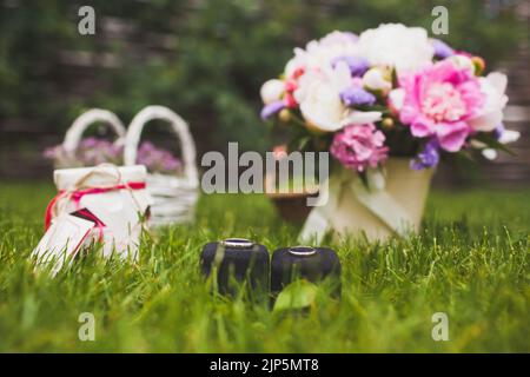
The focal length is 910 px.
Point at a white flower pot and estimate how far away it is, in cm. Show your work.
Pixel: (372, 205)
Edges: (303, 229), (429, 186)
Span in the image = √((429 - 303)² + (229 - 186)²) = 133 px
Actual span ≈ 16.3 cm
Distance = focal length · actual span / span in the image = 910 · 16.3 / 133 = 111.5 cm
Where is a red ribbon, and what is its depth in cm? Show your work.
Pixel: (87, 192)
Edges: (46, 209), (143, 182)
Span in the image = √((143 - 46)² + (209 - 182)²) = 101 px
Actual span ≈ 11.2 cm
Distance = focal length · actual span / span in the image = 910 · 11.2 / 101 = 100.9 cm
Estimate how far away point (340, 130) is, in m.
1.101
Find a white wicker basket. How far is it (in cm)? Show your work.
Pixel: (167, 185)
Edges: (151, 106), (180, 223)
Span in the image = √((180 - 151)² + (223 - 106)²) = 121 px
Actual span ≈ 17.2 cm
Distance = focal length · actual span / span in the image = 910 · 17.2 / 121 = 129.4 cm
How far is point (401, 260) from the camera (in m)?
0.975
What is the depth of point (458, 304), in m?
0.830
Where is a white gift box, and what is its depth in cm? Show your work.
Pixel: (95, 212)
Edges: (33, 253), (146, 176)
Span in the image = √((146 - 33)² + (253 - 176)²) = 137 px
Actual span ≈ 15.3 cm
Distance = focal length · actual span / span in the image = 910 · 15.3 / 137 = 101.6 cm
